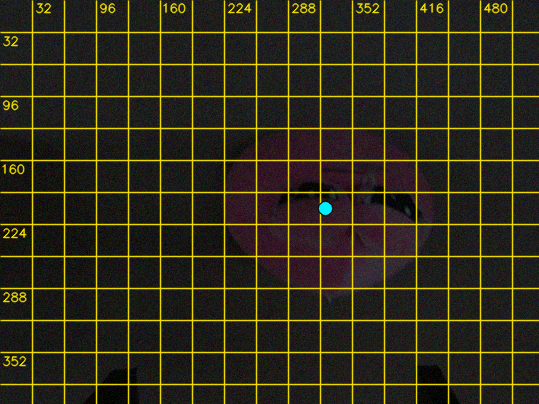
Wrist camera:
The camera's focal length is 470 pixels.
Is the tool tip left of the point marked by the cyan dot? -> Yes
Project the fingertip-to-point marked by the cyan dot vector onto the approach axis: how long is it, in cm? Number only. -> 15.7
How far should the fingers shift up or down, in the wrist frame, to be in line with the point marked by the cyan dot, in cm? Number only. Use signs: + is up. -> 4.0
